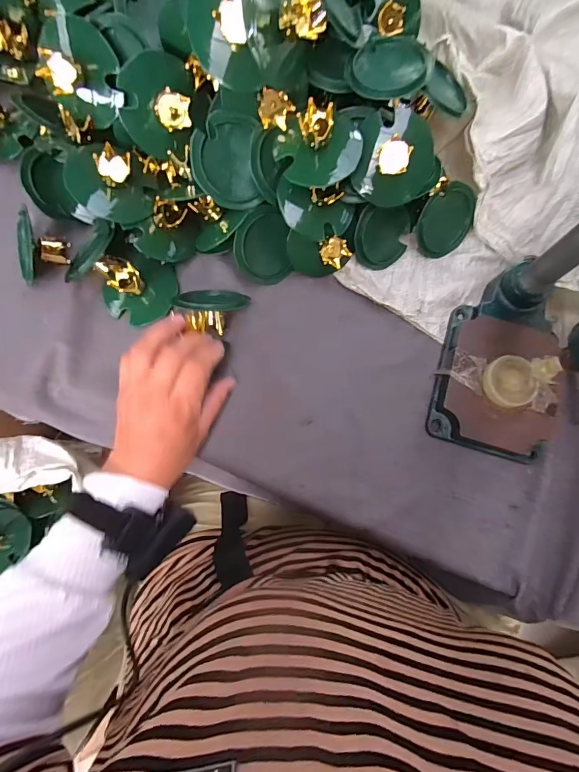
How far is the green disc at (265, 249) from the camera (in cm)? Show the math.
Endpoints: (264, 204), (264, 284)
Actual span ≈ 8.1 cm
Apparent span = 284 - 204 = 80 px
Focal length ≈ 380 px
Distance = focal length × actual span / apparent span = 380 × 8.1 / 80 = 38.5 cm
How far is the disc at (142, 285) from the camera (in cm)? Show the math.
Endpoints: (102, 289), (179, 289)
Actual span ≈ 8.1 cm
Apparent span = 179 - 102 = 77 px
Distance = focal length × actual span / apparent span = 380 × 8.1 / 77 = 40.0 cm
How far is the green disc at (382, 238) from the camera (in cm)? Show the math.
Endpoints: (378, 207), (378, 270)
Actual span ≈ 6.9 cm
Apparent span = 270 - 207 = 63 px
Distance = focal length × actual span / apparent span = 380 × 6.9 / 63 = 41.6 cm
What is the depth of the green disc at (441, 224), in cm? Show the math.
Endpoints: (466, 184), (423, 255)
Actual span ≈ 9.1 cm
Apparent span = √((466 - 423)² + (255 - 184)²) = 83 px
Distance = focal length × actual span / apparent span = 380 × 9.1 / 83 = 41.7 cm
